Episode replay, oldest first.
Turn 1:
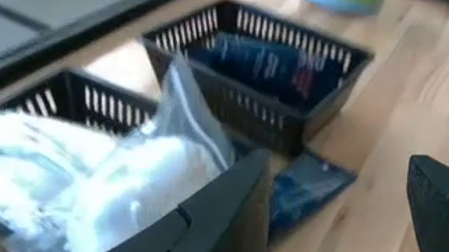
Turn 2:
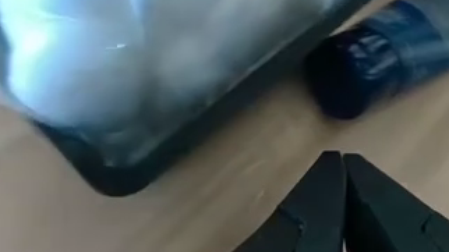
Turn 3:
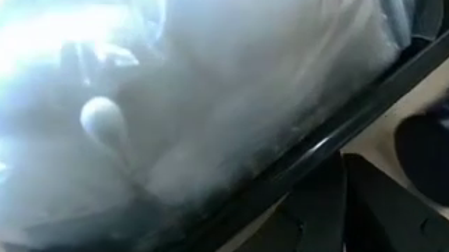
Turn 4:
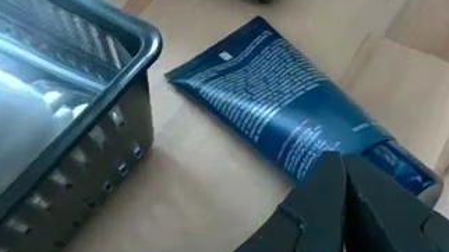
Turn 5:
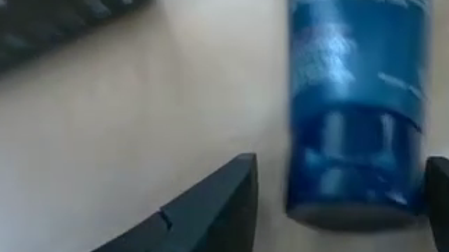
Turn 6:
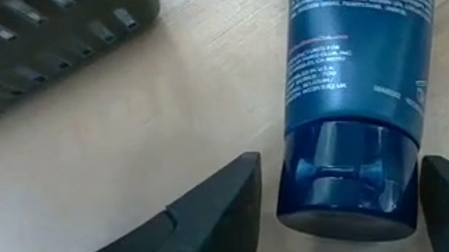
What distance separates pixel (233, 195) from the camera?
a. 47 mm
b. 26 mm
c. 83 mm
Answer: c.
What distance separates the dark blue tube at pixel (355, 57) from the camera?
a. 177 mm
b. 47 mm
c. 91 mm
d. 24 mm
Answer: c.
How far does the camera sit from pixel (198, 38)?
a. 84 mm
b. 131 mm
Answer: b.
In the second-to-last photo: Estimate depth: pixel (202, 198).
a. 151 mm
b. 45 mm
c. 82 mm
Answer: c.
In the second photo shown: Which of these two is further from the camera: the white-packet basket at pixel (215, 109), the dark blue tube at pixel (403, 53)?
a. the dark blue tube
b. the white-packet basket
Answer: a.
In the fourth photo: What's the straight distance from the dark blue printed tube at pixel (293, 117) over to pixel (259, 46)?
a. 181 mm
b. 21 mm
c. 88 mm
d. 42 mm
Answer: d.
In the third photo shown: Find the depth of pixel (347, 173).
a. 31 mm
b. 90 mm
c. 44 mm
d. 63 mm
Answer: b.
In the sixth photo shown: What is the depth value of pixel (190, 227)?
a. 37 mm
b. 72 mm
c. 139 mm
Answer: b.
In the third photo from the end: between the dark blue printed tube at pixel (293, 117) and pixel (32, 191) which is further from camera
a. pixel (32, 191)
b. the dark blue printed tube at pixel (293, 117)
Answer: b.
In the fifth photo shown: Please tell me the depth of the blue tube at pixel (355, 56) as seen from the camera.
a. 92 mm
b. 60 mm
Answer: a.
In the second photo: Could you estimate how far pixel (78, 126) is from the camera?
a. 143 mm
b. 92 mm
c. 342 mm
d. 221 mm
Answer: b.
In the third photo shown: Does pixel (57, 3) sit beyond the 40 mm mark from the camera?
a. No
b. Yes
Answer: b.
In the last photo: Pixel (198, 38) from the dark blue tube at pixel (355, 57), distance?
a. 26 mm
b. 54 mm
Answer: b.
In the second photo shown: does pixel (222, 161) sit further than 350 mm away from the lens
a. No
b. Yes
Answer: a.
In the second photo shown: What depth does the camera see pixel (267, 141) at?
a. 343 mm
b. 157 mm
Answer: b.
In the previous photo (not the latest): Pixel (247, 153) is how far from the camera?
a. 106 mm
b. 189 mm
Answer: a.
